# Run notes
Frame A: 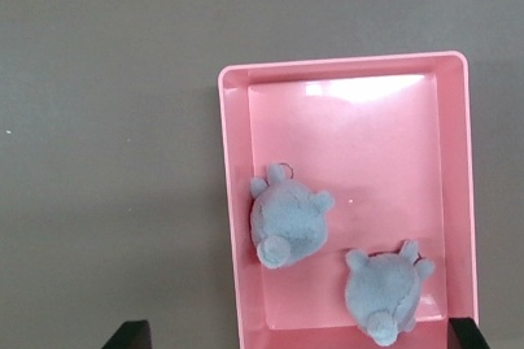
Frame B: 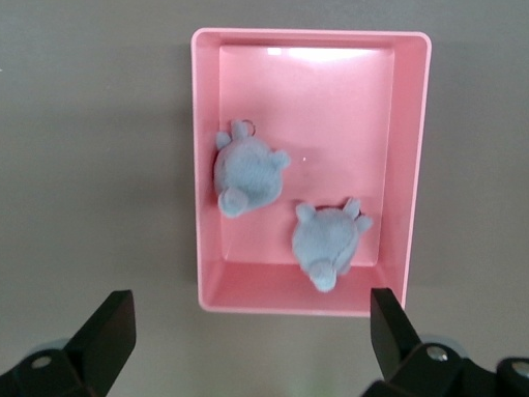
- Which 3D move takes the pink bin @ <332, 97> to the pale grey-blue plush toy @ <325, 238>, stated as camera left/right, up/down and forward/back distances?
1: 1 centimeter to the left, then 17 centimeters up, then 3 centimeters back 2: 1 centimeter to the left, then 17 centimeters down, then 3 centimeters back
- 2
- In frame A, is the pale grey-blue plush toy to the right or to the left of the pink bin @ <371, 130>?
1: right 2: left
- 2
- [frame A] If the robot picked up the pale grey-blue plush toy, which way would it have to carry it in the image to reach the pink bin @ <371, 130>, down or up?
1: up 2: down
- 1
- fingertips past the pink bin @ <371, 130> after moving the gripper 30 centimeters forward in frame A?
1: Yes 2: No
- 2
